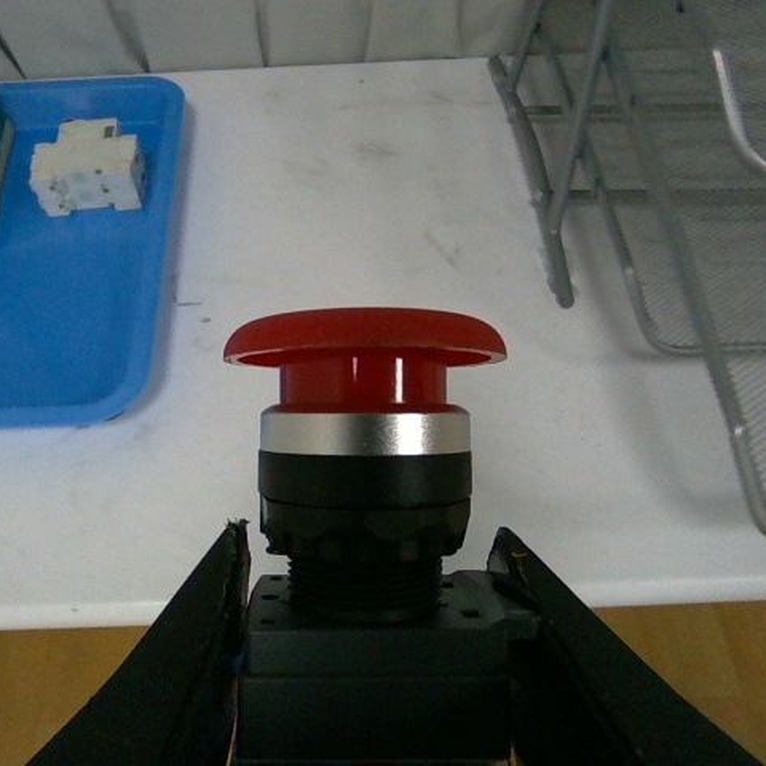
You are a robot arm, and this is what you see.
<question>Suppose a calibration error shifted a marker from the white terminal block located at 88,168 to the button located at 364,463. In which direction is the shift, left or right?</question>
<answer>Right.</answer>
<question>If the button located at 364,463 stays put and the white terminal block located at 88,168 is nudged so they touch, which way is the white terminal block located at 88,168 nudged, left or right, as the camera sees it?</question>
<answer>Right.</answer>
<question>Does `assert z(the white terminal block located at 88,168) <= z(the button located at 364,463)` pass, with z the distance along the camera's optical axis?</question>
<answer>No.</answer>
